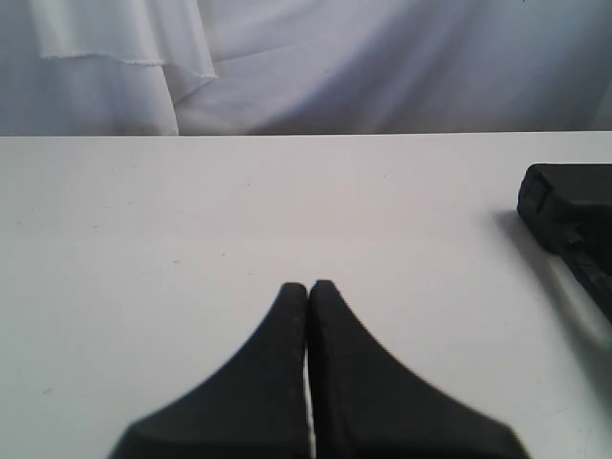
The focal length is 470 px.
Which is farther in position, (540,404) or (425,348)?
(425,348)

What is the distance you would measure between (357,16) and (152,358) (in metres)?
0.659

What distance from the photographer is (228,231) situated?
1.550 ft

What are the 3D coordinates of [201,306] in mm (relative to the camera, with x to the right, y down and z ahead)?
(-84, 80, 382)

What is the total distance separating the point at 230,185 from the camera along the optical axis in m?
0.553

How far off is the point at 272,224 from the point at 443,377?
22.8cm

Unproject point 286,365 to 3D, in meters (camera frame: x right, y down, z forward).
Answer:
(-0.003, 0.026, 0.077)

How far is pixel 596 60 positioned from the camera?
31.89 inches

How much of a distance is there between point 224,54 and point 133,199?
0.417m

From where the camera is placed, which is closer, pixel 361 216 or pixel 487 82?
pixel 361 216

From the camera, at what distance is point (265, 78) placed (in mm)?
865

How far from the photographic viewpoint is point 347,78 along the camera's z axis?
856 mm

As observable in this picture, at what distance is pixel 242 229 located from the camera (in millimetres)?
475

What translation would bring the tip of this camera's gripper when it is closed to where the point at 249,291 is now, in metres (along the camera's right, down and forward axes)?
(-0.048, 0.038, 0.277)

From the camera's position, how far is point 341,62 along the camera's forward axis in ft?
2.759

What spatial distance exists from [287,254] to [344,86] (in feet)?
1.670

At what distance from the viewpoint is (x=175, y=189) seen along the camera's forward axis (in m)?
0.550

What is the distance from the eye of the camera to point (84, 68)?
0.813m

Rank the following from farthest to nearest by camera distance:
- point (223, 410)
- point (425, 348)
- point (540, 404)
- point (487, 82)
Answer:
point (487, 82) → point (425, 348) → point (540, 404) → point (223, 410)

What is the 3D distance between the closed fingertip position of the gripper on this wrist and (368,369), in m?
0.045

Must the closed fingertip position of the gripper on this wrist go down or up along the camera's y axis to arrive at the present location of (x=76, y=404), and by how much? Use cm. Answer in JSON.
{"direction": "down", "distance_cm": 9.6}

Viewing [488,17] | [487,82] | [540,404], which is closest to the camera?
[540,404]

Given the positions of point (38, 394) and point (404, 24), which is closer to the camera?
point (38, 394)

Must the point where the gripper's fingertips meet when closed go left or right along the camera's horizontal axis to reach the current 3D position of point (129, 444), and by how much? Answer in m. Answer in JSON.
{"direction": "left", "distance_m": 0.021}

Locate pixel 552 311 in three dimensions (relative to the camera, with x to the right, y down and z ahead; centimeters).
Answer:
(19.3, 8.0, 37.0)

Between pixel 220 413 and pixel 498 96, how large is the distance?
2.982ft

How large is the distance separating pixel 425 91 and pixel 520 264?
51.8 centimetres
